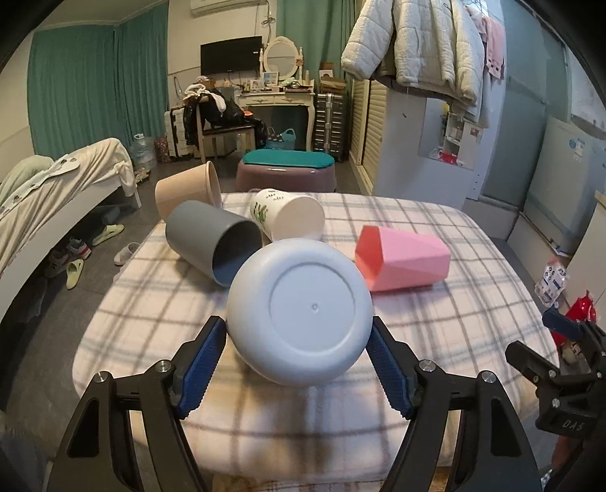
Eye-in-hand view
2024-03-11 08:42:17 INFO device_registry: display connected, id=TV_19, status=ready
Estimate the distance that separates the beige cup near x=188, y=191 and the white printed cup near x=290, y=215. Report lengths in centimetres. Digits only.
15.6
Check whether the width of the pale blue-white cup near x=301, y=312 is under 3 cm. Reply YES or NO.
NO
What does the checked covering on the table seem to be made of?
It seems to be made of fabric.
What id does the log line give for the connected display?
The log line gives the id TV_19.
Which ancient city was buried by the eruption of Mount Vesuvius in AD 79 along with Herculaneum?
Pompeii
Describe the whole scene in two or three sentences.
A gripper holds a rounded, pale object above a table where several cups lie on their sides. The room beyond has a bed on the left, a dressing table with a mirror, and a dark screen on the wall. Padded jackets hang on the right, and shoes lie on the floor by the bed.
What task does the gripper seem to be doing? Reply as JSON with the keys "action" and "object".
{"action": "picking up or placing", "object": "cup"}
